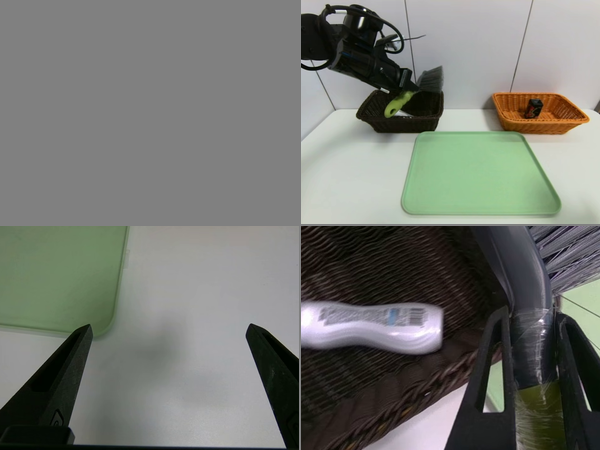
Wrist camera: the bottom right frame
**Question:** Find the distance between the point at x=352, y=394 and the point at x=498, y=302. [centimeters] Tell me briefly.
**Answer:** 16.4 cm or so.

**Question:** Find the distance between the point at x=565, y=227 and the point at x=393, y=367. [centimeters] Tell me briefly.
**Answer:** 22.1 cm or so.

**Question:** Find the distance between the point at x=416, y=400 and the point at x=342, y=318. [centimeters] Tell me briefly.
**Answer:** 10.5 cm or so.

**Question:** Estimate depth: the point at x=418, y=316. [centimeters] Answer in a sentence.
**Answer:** It's 27.2 cm away.

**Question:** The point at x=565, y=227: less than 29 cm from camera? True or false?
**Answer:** true

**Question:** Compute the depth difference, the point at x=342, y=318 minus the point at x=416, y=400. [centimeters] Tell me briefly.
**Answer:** Close to 5.6 cm.

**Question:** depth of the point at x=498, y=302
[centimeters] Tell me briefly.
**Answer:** Looks like 30.7 cm.

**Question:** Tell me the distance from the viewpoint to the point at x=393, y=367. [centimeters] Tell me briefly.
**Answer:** Around 30.8 cm.

